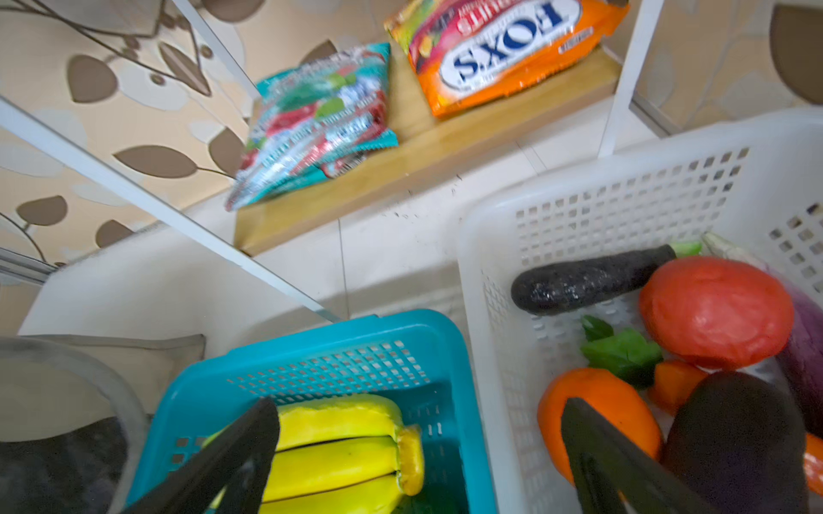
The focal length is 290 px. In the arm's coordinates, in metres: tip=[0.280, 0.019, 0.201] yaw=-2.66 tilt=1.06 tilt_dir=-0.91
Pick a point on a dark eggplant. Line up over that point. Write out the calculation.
Dark eggplant: at (587, 281)
Spot straight below the gripper: (463, 426)
Gap right in the image ≈ 0.102 m
Gap up in the image ≈ 0.099 m
Image right, in the arm's axes = (cos(yaw), sin(yaw)) = (cos(-2.66), sin(-2.66)) = (-0.886, -0.463)
Image up, in the arm's axes = (-sin(yaw), cos(yaw)) = (0.463, -0.886)
Move = gap right · image right + gap up · image up = 0.102 · (-0.886, -0.463) + 0.099 · (0.463, -0.886) = (-0.045, -0.135) m
Target = tip + move = (0.280, 0.019) + (-0.045, -0.135) = (0.235, -0.116) m
Distance to move = √((-0.045)² + (-0.135)²) = 0.142 m
Lined up to begin with (within 0.02 m)? 0.142 ≥ 0.02, so no
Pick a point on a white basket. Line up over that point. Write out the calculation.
White basket: at (579, 213)
Spot straight below the gripper: (463, 426)
Gap right in the image ≈ 0.103 m
Gap up in the image ≈ 0.140 m
Image right, in the arm's axes = (cos(yaw), sin(yaw)) = (cos(-2.66), sin(-2.66)) = (-0.886, -0.463)
Image up, in the arm's axes = (-sin(yaw), cos(yaw)) = (0.463, -0.886)
Move = gap right · image right + gap up · image up = 0.103 · (-0.886, -0.463) + 0.140 · (0.463, -0.886) = (-0.026, -0.172) m
Target = tip + move = (0.280, 0.019) + (-0.026, -0.172) = (0.254, -0.153) m
Distance to move = √((-0.026)² + (-0.172)²) = 0.174 m
Lined up to begin with (within 0.02 m)? 0.174 ≥ 0.02, so no
